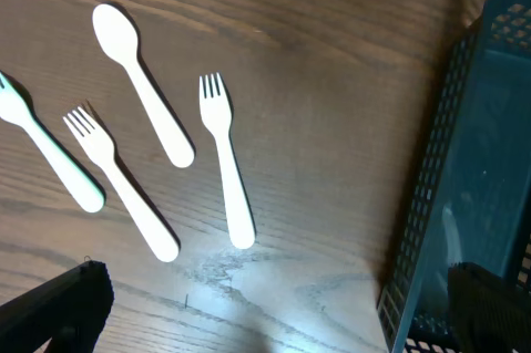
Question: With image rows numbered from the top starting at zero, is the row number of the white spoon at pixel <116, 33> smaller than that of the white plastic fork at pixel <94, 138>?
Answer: yes

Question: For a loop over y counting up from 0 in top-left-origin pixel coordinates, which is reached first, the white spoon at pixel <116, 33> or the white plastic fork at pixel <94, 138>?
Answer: the white spoon

